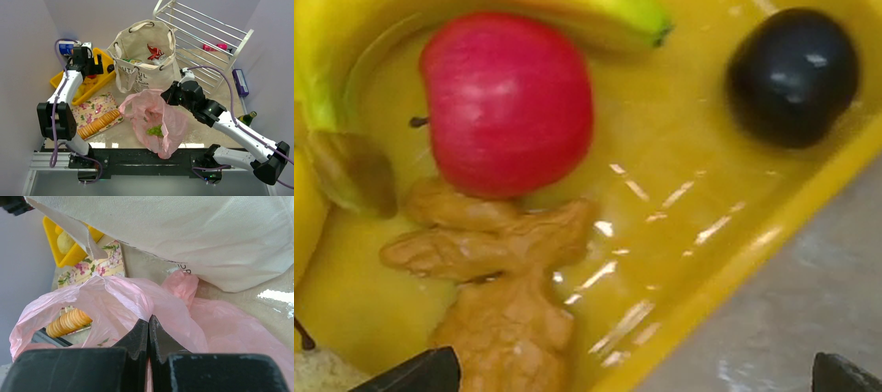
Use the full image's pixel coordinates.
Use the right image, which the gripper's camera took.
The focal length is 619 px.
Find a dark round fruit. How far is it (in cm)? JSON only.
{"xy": [789, 74], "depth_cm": 26.0}
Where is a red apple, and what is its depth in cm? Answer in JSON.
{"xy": [506, 102], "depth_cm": 23.8}
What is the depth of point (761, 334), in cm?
31.6
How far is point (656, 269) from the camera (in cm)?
31.0
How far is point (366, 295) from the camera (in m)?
0.305
